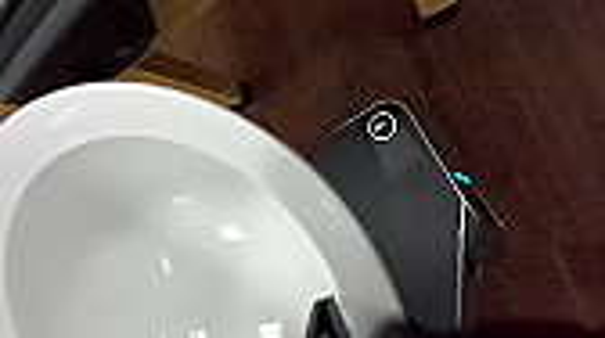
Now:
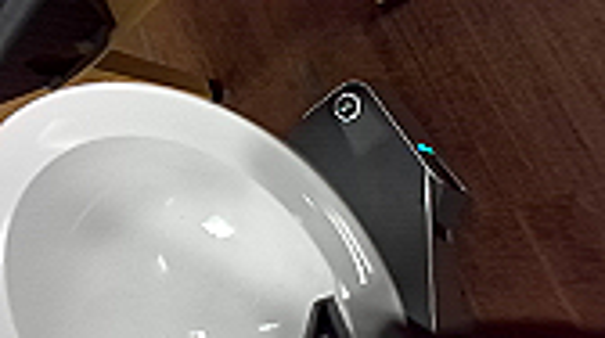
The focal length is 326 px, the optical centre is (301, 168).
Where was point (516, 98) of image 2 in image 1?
[564, 130]
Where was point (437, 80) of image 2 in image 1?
[478, 103]
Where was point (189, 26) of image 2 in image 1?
[225, 28]
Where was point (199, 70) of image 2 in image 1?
[230, 71]
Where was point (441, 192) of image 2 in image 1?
[475, 226]
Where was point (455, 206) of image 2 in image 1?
[489, 242]
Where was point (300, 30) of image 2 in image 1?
[337, 40]
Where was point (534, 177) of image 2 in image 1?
[577, 217]
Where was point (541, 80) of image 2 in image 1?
[595, 113]
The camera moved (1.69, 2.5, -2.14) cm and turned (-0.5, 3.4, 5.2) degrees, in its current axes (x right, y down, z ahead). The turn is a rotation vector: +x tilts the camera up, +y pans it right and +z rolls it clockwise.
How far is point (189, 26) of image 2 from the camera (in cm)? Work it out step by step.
Same point in image 1: (225, 28)
Lens distortion: small
Without the rotation = (225, 28) rotated by (0.5, -3.4, -5.2) degrees = (191, 31)
Disparity in y = 31 - 26 = 5 px, too small to triangulate
Estimated depth ≈ 125.2 cm
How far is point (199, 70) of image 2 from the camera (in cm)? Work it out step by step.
Same point in image 1: (230, 71)
Lens distortion: small
Without the rotation = (230, 71) rotated by (0.5, -3.4, -5.2) degrees = (200, 74)
Disparity in y = 74 - 70 = 4 px, too small to triangulate
Estimated depth ≈ 123.5 cm
